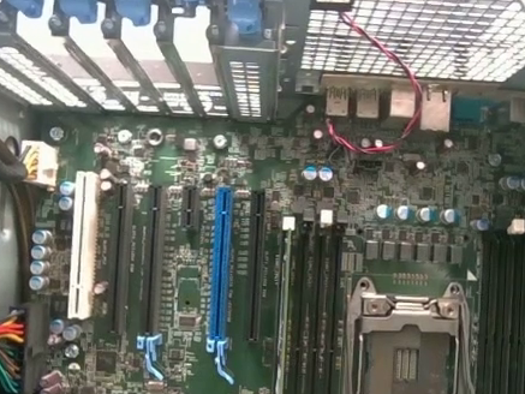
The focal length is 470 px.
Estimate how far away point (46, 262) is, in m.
0.284
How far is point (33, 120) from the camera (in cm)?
28.7
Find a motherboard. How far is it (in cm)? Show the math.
Location: (231, 270)
Edge pixels: (52, 310), (482, 301)
Span in the image = √((482 - 52)² + (310 - 301)²) = 430 px
Real span ≈ 26.2 cm
Depth = focal length × real span / span in the image = 470 × 26.2 / 430 = 28.6 cm
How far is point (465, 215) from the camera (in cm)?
29.3
